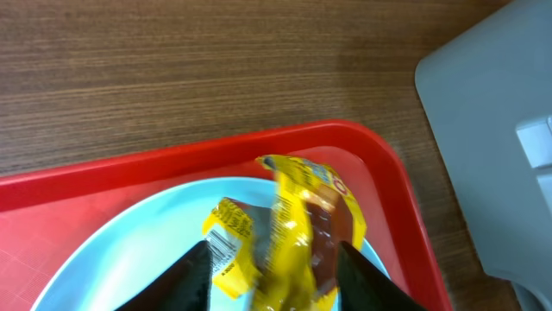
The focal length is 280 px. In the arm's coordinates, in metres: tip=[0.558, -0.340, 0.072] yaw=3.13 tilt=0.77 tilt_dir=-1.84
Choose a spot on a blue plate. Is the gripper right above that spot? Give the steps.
Blue plate: pixel (141, 242)
Where the gripper would land: (244, 247)
Error right in the image ~ -0.055 m
Error up in the image ~ 0.002 m
Image right, in the arm's axes = (cos(yaw), sin(yaw)) = (cos(3.13), sin(3.13)) = (-1.000, 0.012)
Image up, in the arm's axes = (-sin(yaw), cos(yaw)) = (-0.012, -1.000)
Move = error right * image right + error up * image up = -0.055 * (-1.000, 0.012) + 0.002 * (-0.012, -1.000) = (0.055, -0.003) m
Goal = tip + move = (0.558, -0.340) + (0.055, -0.003) = (0.613, -0.343) m
Length of the move = sqrt(0.055**2 + (-0.003)**2) = 0.055 m
Lined up (within 0.02 m)? 0.055 >= 0.02, so no
